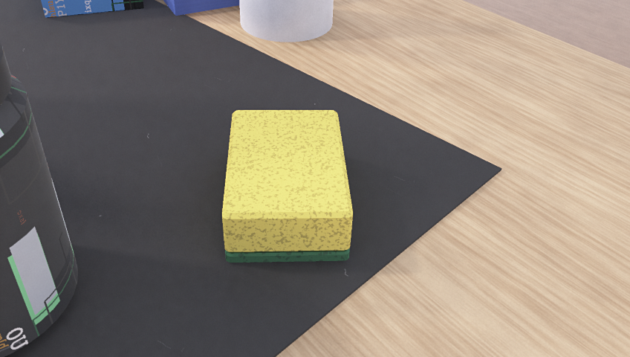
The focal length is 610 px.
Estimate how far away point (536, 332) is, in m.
0.262
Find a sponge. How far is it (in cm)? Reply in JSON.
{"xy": [286, 188], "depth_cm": 28.5}
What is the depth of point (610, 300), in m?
0.278
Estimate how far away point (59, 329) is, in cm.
25.4
